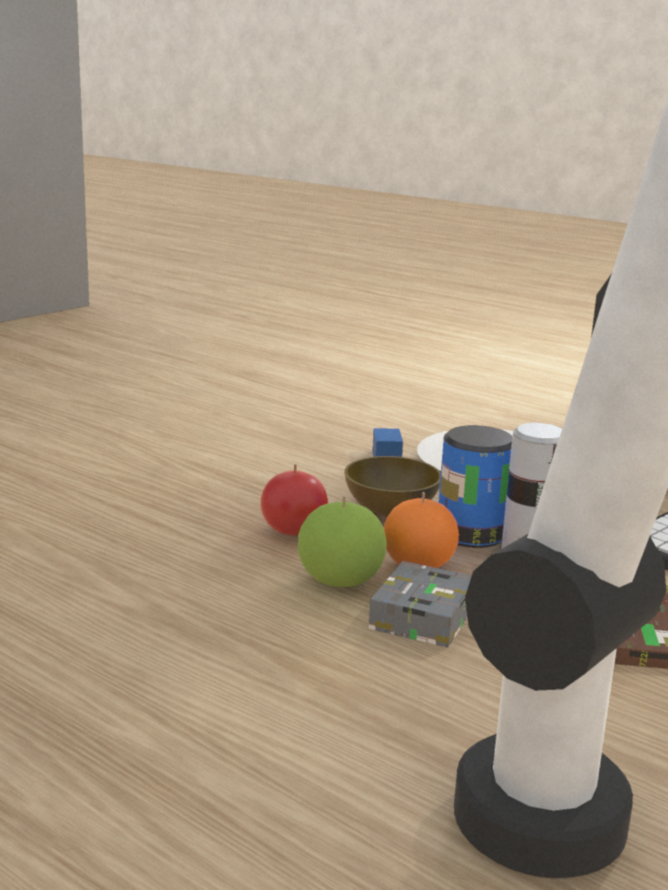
Query: Along the viewing direction, how far away is the bowl at pixel (390, 479)?
1) 122.3 centimetres 2) 225.9 centimetres
Result: 1
Query: If I drew a straight line from the block at pixel (387, 442) to the bowl at pixel (390, 479), how long would it be?
1) 9.3 centimetres 2) 54.5 centimetres 3) 16.7 centimetres 4) 30.2 centimetres
Result: 1
Query: At what distance from the camera does the spot at (558, 450) appear?
1) 34.3 centimetres 2) 106.6 centimetres 3) 60.5 centimetres 4) 187.7 centimetres
Result: 3
